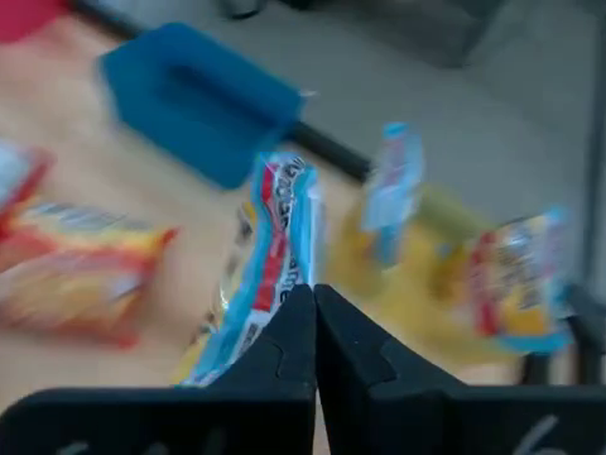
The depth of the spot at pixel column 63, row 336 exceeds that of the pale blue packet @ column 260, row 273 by 16.8 centimetres.
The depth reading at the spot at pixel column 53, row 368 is 28.7 centimetres.
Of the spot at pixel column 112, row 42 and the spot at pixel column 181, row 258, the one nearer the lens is the spot at pixel column 181, row 258.
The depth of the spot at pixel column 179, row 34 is 46.6 centimetres.
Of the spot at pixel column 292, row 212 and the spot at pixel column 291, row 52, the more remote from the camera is the spot at pixel column 291, row 52.
